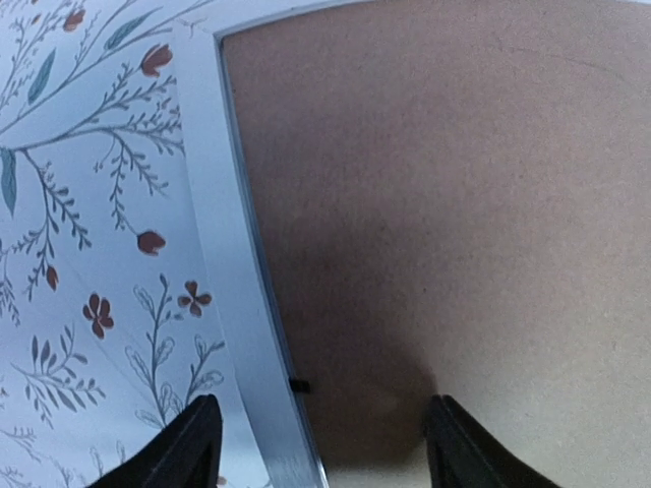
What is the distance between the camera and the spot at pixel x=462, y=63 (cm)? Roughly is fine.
Maybe 10 centimetres.
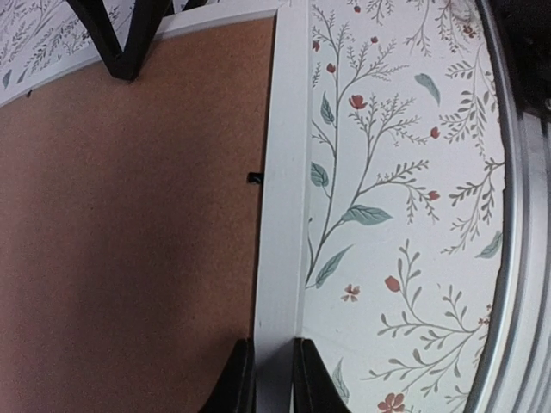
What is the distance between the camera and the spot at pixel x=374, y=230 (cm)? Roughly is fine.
Maybe 16 centimetres.
